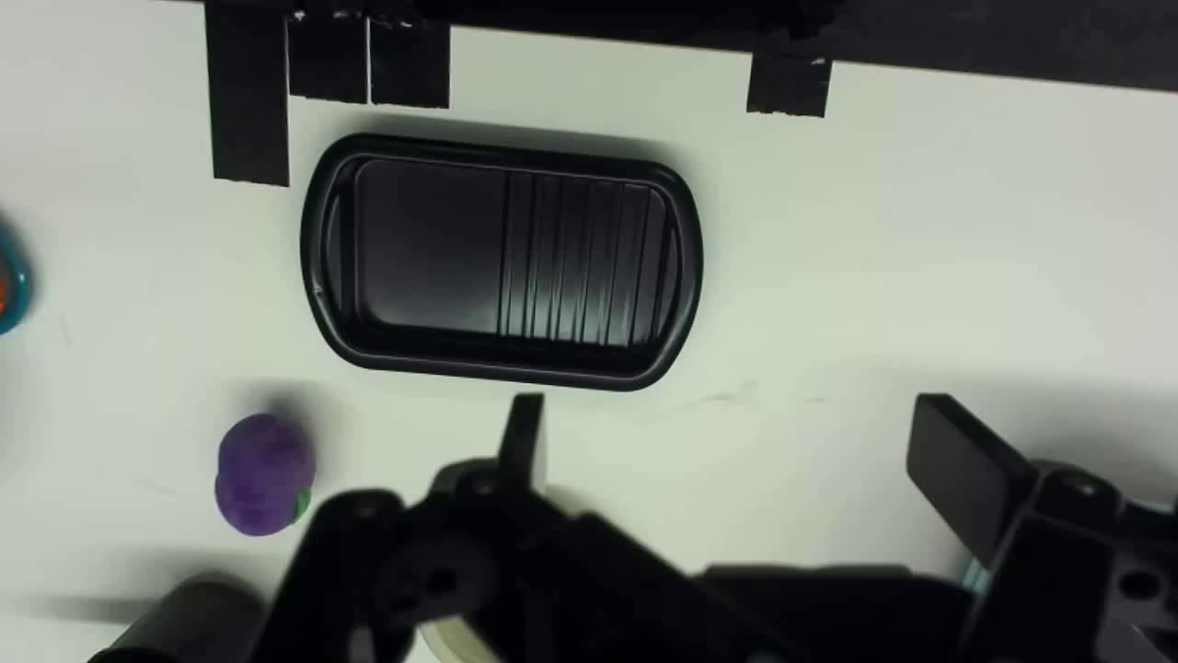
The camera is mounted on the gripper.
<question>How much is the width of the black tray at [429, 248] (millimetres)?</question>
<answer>153</answer>
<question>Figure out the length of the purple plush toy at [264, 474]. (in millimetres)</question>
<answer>83</answer>
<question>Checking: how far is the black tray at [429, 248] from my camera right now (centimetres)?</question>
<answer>45.6</answer>
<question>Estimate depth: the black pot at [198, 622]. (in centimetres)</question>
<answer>49.8</answer>
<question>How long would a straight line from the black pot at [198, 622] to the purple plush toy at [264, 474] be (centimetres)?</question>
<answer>14.8</answer>
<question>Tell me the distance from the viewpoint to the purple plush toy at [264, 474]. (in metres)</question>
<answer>0.448</answer>
